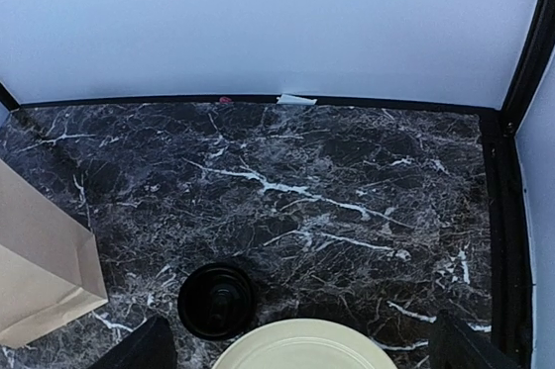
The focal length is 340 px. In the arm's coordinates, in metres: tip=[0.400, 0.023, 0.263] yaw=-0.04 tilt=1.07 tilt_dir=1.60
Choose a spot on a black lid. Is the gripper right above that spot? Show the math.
Black lid: at (217, 299)
Where the gripper would land: (336, 363)
Error right in the picture: about -0.129 m
Error up in the picture: about 0.071 m
Picture right, in the arm's axes = (cos(yaw), sin(yaw)) = (cos(-0.04), sin(-0.04)) = (0.999, -0.040)
Picture up, in the arm's axes = (-sin(yaw), cos(yaw)) = (0.040, 0.999)
Move = error right * picture right + error up * picture up = -0.129 * (0.999, -0.040) + 0.071 * (0.040, 0.999) = (-0.126, 0.076) m
Goal = tip + move = (0.400, 0.023) + (-0.126, 0.076) = (0.274, 0.099) m
Distance to move = sqrt((-0.126)^2 + 0.076^2) = 0.147 m
Lined up (within 0.02 m)? 0.147 >= 0.02, so no
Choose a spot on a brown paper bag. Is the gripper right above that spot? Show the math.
Brown paper bag: at (48, 273)
Where the gripper would land: (336, 363)
Error right in the picture: about -0.291 m
Error up in the picture: about 0.057 m
Picture right, in the arm's axes = (cos(yaw), sin(yaw)) = (cos(-0.04), sin(-0.04)) = (0.999, -0.040)
Picture up, in the arm's axes = (-sin(yaw), cos(yaw)) = (0.040, 0.999)
Move = error right * picture right + error up * picture up = -0.291 * (0.999, -0.040) + 0.057 * (0.040, 0.999) = (-0.288, 0.069) m
Goal = tip + move = (0.400, 0.023) + (-0.288, 0.069) = (0.112, 0.092) m
Distance to move = sqrt((-0.288)^2 + 0.069^2) = 0.296 m
Lined up (within 0.02 m)? 0.296 >= 0.02, so no
